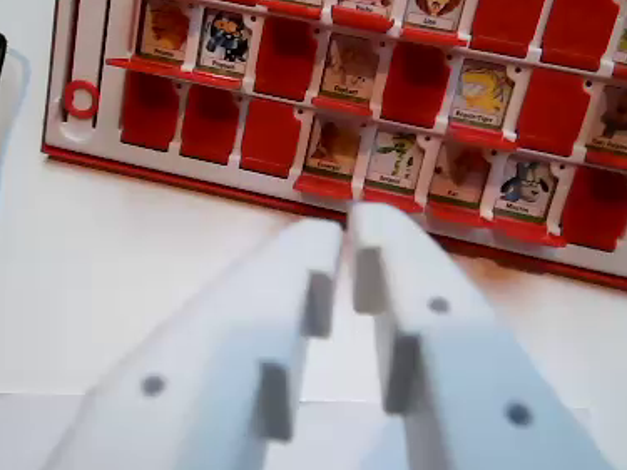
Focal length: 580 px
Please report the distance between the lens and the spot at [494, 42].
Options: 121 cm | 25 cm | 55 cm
25 cm
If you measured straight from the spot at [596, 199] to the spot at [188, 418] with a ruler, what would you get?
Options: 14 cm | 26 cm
26 cm
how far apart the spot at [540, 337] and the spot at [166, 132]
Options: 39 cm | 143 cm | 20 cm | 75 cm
20 cm
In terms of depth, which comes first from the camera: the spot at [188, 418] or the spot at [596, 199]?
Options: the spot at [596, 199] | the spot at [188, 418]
the spot at [188, 418]
